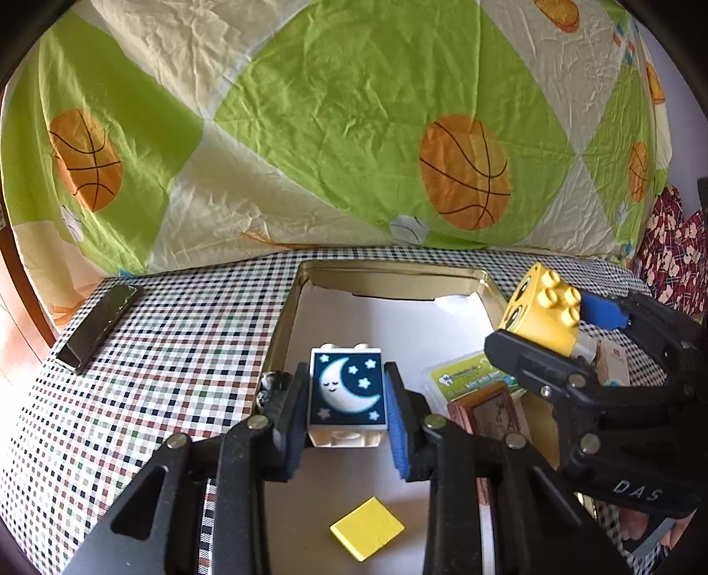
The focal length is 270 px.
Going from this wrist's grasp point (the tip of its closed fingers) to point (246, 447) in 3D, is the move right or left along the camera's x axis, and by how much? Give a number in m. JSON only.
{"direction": "left", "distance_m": 0.028}

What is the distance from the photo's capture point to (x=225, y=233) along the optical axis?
0.321 m

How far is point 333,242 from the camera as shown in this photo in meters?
0.373

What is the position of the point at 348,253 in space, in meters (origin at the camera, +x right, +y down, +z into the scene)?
(0.003, -0.068, 0.374)

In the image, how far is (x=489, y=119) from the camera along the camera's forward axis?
0.248 metres

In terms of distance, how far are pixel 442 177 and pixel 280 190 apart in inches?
7.83

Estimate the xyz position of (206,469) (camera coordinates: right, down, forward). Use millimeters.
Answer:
(-43, 51, 63)

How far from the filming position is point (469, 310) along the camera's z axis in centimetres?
27.0

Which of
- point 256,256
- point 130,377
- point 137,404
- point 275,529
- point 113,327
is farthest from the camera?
point 256,256

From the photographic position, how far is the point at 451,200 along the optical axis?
12.36 inches

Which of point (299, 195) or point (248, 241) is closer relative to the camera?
point (299, 195)

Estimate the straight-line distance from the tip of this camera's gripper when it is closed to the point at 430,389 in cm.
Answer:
7.7

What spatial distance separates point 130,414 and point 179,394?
0.054 m

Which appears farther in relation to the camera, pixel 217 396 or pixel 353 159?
pixel 353 159

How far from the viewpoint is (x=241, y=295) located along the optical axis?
297 millimetres

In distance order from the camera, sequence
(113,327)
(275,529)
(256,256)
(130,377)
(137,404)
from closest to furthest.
(275,529), (137,404), (130,377), (113,327), (256,256)

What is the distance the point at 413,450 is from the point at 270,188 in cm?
31.3

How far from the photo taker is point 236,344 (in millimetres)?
238

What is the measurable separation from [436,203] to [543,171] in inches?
7.88

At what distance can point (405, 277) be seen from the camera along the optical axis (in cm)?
27.6

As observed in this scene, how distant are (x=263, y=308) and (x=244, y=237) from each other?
0.379 feet

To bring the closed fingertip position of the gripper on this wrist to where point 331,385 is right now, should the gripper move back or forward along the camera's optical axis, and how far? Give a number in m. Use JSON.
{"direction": "back", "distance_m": 0.025}

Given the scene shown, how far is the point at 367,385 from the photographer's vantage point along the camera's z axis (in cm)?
10.6

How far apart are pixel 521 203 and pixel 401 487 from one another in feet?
1.307

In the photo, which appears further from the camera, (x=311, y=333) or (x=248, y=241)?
(x=248, y=241)

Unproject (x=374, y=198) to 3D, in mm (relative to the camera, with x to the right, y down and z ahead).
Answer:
(35, -128, 316)

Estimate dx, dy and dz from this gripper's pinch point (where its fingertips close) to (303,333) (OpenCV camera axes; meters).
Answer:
(-0.037, -0.007, 0.104)
